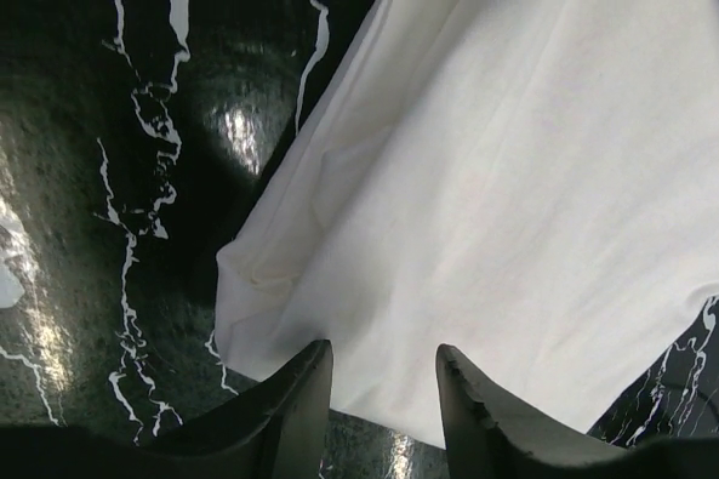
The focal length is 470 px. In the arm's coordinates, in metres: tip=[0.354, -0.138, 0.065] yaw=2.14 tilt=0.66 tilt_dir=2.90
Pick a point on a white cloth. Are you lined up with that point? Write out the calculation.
White cloth: at (526, 184)
Going straight down, the gripper lands at: (346, 319)
Offset right in the picture ~ 0.082 m
Offset up in the picture ~ 0.041 m
Picture right, in the arm's axes = (cos(yaw), sin(yaw)) = (cos(2.14), sin(2.14)) = (-0.539, 0.842)
Picture up, in the arm's axes = (-sin(yaw), cos(yaw)) = (-0.842, -0.539)
Move = offset right * picture right + offset up * picture up = 0.082 * (-0.539, 0.842) + 0.041 * (-0.842, -0.539) = (-0.079, 0.047) m
Target = tip + move = (0.354, -0.138) + (-0.079, 0.047) = (0.275, -0.091) m
Length of the move = sqrt((-0.079)**2 + 0.047**2) = 0.092 m
Lined up (within 0.02 m)? 0.092 >= 0.02, so no
